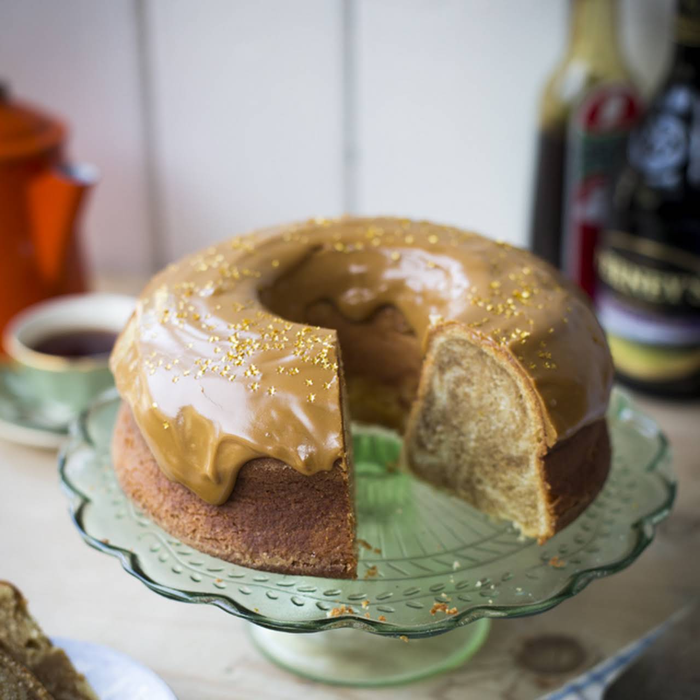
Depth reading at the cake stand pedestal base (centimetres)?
71.0 cm.

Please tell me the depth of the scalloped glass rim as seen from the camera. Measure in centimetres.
61.9 cm.

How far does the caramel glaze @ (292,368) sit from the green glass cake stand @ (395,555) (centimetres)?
10.4 cm.

